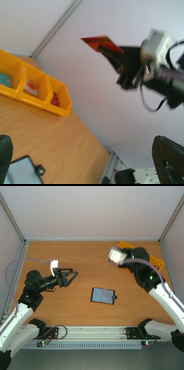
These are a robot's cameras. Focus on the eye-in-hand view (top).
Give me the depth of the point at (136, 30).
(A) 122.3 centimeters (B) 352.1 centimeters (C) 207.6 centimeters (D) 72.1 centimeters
D
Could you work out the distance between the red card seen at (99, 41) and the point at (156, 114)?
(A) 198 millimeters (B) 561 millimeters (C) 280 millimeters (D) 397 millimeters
B
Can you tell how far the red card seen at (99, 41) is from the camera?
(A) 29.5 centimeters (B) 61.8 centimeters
A
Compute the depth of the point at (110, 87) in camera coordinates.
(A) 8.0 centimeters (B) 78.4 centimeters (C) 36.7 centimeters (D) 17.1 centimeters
B
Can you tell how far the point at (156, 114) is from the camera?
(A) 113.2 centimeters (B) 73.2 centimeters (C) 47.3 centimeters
B
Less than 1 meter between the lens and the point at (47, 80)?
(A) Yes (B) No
A
